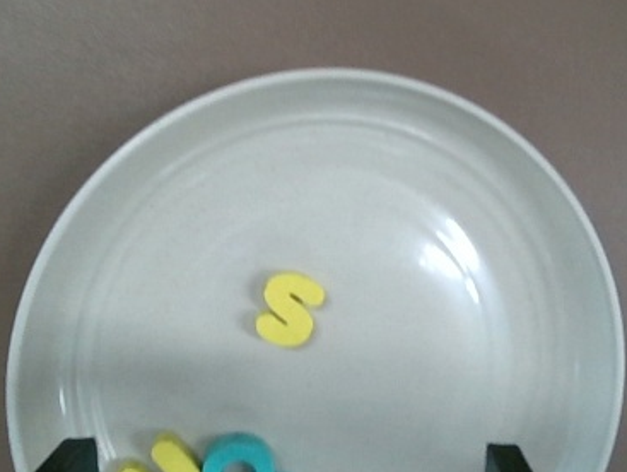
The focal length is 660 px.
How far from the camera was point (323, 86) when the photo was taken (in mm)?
207

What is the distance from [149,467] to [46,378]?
0.046 metres

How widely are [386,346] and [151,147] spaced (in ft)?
0.345

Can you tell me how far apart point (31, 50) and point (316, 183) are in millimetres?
103

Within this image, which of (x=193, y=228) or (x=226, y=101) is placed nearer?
(x=226, y=101)

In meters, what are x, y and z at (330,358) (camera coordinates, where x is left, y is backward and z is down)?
(-0.006, -0.232, 0.042)

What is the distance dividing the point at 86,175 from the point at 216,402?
0.288 ft

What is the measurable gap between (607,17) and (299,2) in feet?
0.385

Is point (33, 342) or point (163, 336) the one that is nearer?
point (33, 342)

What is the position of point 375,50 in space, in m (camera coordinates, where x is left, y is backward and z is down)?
(-0.022, -0.233, -0.066)

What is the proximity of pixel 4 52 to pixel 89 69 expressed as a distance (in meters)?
0.027

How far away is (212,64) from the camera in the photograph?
8.86 inches

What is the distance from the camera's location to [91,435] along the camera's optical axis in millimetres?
220

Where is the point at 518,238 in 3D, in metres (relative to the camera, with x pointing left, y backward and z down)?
(-0.073, -0.232, 0.001)

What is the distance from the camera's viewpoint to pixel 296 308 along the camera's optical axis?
224 millimetres

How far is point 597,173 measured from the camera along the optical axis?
247 millimetres

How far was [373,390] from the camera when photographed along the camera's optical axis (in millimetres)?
235

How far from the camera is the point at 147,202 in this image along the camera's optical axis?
8.36 inches

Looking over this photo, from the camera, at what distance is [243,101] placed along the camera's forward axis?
0.203 m

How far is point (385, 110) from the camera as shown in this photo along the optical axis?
0.217 metres
